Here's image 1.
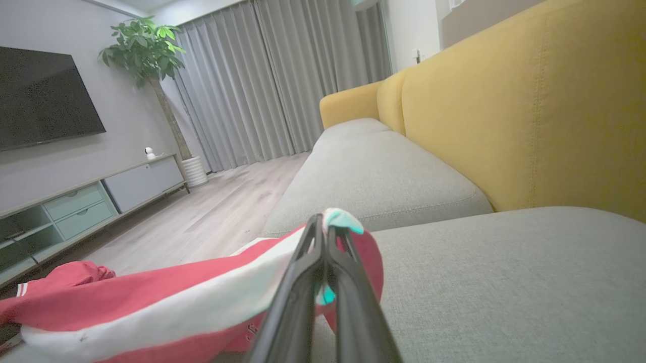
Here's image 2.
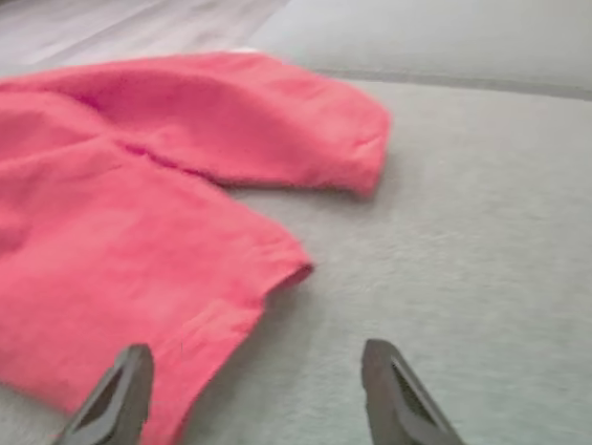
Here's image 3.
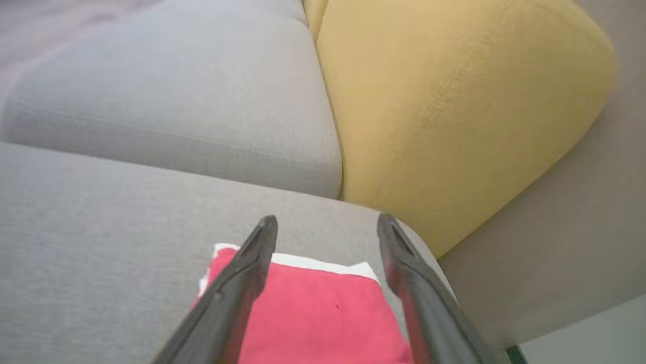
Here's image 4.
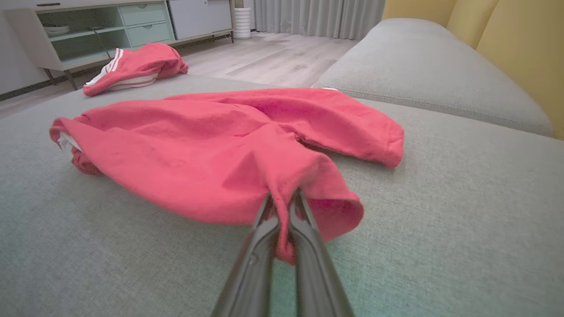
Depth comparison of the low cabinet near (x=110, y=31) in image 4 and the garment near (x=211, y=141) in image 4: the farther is the low cabinet.
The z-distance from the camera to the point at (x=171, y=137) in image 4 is 0.19 metres.
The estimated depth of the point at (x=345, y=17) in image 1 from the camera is 3.14 metres.
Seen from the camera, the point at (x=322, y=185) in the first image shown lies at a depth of 0.75 metres.
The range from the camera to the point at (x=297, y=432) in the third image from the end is 0.14 metres.
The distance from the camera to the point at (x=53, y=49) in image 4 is 1.29 metres.
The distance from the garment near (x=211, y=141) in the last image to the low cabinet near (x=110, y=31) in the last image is 2.18 metres.
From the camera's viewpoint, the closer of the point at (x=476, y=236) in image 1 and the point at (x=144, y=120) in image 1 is the point at (x=476, y=236) in image 1.
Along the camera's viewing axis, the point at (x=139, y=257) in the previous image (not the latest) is 0.20 metres out.
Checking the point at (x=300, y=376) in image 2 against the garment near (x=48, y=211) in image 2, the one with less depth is the point at (x=300, y=376) in image 2.
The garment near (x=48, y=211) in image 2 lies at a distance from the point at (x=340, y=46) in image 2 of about 0.48 metres.
